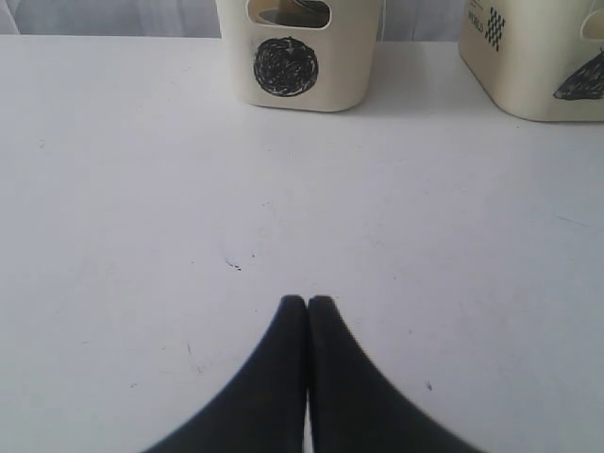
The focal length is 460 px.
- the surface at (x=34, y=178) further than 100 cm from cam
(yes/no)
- no
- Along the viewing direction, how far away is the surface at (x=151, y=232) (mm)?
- about 354 mm
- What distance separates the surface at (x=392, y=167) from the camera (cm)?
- about 43.1 cm
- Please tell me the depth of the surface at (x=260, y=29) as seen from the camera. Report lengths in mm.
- about 438 mm
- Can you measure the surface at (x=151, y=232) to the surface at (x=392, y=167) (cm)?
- about 22.0 cm
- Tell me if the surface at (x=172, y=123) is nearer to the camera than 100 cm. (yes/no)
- yes
